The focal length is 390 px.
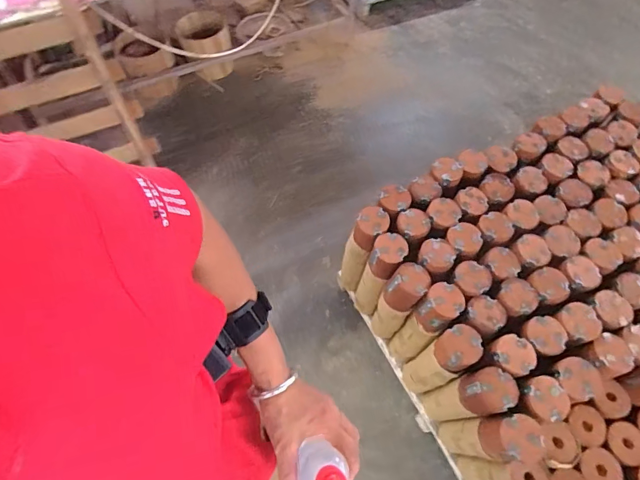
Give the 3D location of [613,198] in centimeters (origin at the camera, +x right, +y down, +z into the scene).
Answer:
(75.9, -10.9, 101.8)

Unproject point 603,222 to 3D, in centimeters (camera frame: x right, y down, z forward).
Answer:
(70.3, -4.5, 97.8)

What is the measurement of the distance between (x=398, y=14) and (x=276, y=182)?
53.67 inches

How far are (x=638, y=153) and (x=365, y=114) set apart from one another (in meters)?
1.08

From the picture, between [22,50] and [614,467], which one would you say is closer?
[614,467]

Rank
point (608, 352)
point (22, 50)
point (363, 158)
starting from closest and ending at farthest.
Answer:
1. point (608, 352)
2. point (22, 50)
3. point (363, 158)

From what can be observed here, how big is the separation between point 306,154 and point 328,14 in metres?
0.89

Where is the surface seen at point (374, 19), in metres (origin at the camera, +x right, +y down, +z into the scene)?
(0.318, -1.280, 2.211)

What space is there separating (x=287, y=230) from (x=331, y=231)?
6.94 inches

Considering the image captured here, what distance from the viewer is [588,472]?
84.4 cm

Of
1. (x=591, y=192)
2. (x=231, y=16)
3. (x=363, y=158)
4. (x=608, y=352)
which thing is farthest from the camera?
(x=231, y=16)

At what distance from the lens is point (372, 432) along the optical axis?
126.2cm

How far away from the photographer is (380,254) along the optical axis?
0.92 meters

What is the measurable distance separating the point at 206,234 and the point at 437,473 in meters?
1.17

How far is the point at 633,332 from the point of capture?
86.3 centimetres

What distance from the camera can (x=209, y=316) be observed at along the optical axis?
314 millimetres

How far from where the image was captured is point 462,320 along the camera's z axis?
85.2 centimetres

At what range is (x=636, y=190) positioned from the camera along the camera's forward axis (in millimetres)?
1028

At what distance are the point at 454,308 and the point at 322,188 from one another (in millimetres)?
945

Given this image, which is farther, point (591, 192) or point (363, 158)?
point (363, 158)

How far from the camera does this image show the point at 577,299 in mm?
895

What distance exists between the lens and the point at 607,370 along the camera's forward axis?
830 mm

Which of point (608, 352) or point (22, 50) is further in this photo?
point (22, 50)
